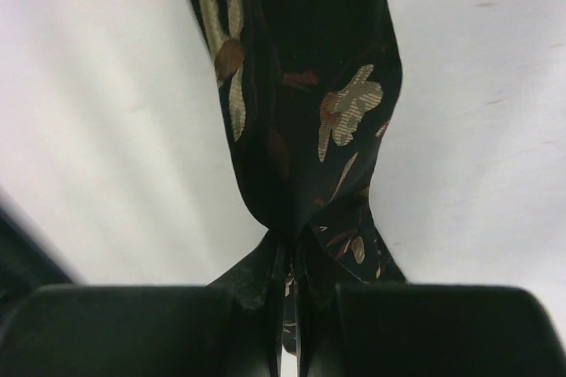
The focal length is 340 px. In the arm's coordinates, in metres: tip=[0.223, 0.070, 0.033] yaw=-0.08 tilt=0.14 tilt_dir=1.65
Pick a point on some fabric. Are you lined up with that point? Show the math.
Fabric: pixel (306, 60)
Spot straight below the gripper: (291, 187)
Offset right in the picture ≈ 0.006 m
Offset up in the picture ≈ 0.073 m
Picture right, in the arm's axes = (cos(yaw), sin(yaw)) = (cos(-0.08), sin(-0.08)) = (0.997, -0.080)
Picture up, in the arm's axes = (-sin(yaw), cos(yaw)) = (0.080, 0.997)
Move = offset right × picture right + offset up × picture up = 0.006 × (0.997, -0.080) + 0.073 × (0.080, 0.997) = (0.012, 0.072) m
Goal = tip + move = (0.223, 0.070) + (0.012, 0.072) = (0.235, 0.142) m
Distance to move = √(0.012² + 0.072²) = 0.073 m
Lined up (within 0.02 m)? 0.073 ≥ 0.02, so no
